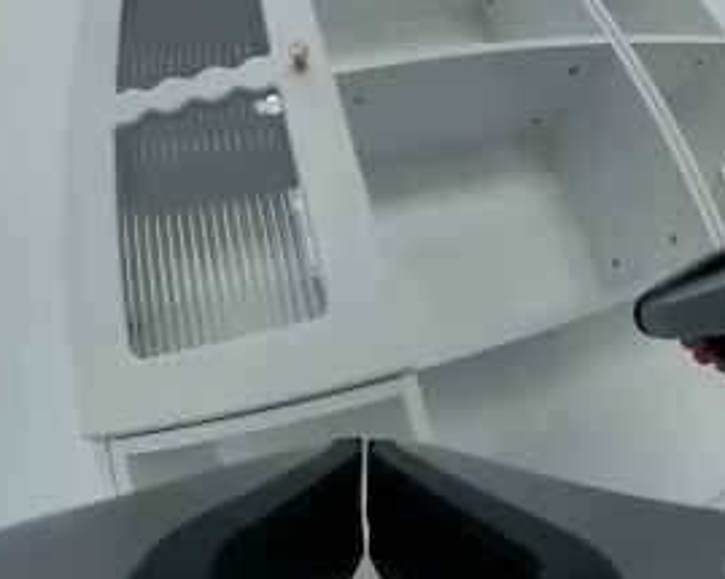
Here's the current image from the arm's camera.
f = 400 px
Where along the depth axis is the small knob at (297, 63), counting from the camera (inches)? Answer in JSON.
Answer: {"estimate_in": 14.5}
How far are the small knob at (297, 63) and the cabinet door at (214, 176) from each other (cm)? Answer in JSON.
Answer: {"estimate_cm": 14.3}
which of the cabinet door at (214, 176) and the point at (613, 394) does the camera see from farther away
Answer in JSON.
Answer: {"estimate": "point at (613, 394)"}
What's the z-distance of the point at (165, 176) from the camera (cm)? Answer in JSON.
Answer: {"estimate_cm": 35.7}
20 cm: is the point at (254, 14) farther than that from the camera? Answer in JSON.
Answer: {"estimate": true}
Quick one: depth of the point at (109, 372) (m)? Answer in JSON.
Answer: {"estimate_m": 0.317}
